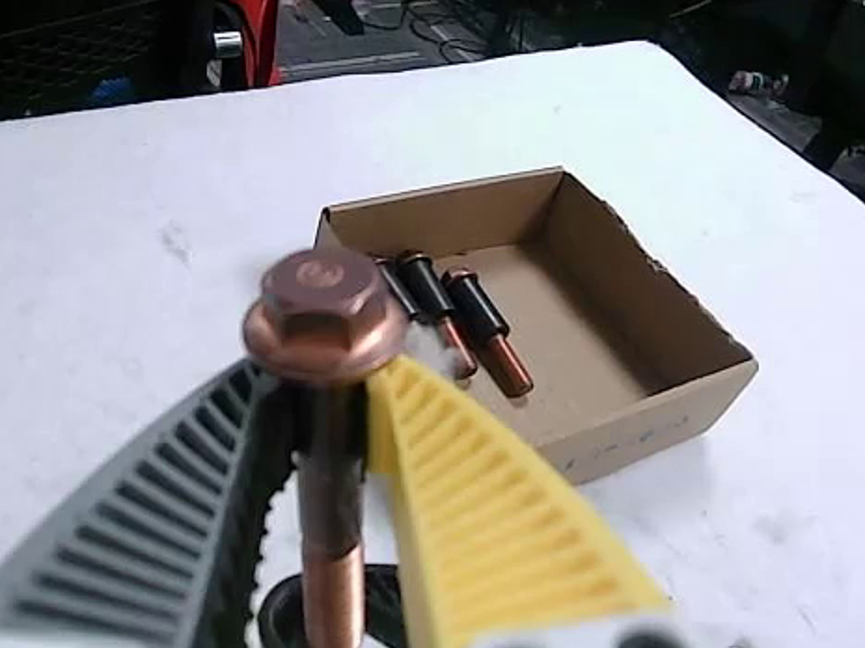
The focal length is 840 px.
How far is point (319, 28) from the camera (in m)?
2.067
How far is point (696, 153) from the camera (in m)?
0.618
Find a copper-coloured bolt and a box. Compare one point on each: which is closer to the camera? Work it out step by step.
Copper-coloured bolt: pixel (323, 326), depth ≈ 10.8 cm
Box: pixel (634, 365), depth ≈ 42.7 cm
Compare the depths: 10.8 < 42.7
Closer to the camera: copper-coloured bolt
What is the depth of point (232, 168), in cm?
49.8
